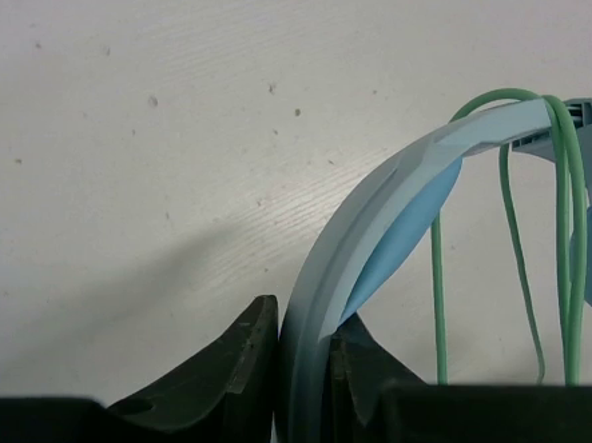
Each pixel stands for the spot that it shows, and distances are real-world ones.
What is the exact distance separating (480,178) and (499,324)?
5.12 inches

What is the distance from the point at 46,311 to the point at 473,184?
0.349m

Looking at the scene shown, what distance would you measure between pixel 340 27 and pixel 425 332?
260mm

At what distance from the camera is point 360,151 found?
1.394ft

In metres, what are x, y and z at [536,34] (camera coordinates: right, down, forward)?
(0.226, -0.176, 0.486)

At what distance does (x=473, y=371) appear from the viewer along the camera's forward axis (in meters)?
0.432

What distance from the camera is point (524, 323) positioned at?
1.478ft

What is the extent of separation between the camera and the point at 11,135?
35.8 centimetres

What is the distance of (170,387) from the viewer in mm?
83

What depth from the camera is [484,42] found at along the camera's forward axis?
46.9 centimetres

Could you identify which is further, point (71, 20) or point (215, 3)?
point (215, 3)

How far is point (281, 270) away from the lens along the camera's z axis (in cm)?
39.7

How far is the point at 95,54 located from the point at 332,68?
0.176m

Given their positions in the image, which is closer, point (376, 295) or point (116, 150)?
point (116, 150)

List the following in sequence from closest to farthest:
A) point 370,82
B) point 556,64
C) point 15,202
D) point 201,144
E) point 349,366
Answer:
point 349,366 < point 15,202 < point 201,144 < point 370,82 < point 556,64

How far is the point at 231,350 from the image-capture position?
100 mm

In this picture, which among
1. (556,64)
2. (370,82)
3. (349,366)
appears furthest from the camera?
(556,64)

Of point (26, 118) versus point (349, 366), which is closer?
point (349, 366)

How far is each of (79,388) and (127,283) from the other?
7.7 cm

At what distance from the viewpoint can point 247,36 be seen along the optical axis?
0.409 meters

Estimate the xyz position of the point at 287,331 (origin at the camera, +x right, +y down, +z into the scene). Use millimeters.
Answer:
(-2, 26, 121)

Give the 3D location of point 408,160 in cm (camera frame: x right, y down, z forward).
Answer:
(2.7, -1.4, 12.5)

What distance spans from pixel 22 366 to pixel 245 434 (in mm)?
322
